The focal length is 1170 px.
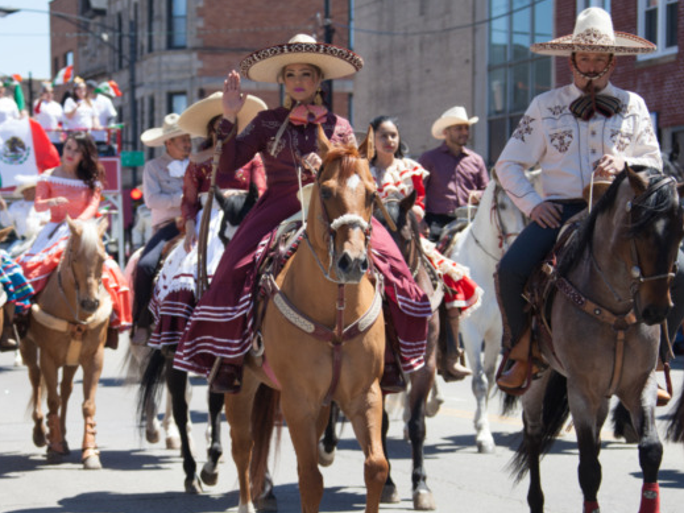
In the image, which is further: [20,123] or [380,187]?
[20,123]

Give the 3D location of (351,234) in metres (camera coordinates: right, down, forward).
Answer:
(0.04, -0.11, 5.69)

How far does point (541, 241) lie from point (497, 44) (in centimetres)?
2659

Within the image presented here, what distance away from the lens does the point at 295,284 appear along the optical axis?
6325 mm

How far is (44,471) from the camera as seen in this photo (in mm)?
9830

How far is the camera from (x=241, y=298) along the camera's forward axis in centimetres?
685

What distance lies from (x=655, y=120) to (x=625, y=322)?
2037 centimetres

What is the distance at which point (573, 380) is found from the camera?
652 cm

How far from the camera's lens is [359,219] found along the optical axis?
5710 millimetres

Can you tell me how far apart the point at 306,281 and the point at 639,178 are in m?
1.83

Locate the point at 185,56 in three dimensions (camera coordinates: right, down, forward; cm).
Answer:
(-709, -905, 5292)

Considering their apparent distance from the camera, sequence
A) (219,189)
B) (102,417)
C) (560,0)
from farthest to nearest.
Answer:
(560,0)
(102,417)
(219,189)

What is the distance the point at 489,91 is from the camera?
109 feet

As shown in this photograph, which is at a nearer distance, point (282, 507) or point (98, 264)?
point (282, 507)

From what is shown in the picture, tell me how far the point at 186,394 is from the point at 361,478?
5.09 feet

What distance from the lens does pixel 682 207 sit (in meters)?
6.11

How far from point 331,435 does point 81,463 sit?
2618 millimetres

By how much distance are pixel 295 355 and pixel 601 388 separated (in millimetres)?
1698

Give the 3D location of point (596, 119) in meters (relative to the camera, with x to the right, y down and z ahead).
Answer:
(1.55, -0.83, 7.16)

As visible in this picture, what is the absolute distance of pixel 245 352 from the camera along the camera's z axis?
268 inches

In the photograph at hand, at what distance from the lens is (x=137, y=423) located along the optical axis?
10.6 metres

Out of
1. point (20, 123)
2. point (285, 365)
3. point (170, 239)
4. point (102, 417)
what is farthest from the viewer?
point (20, 123)
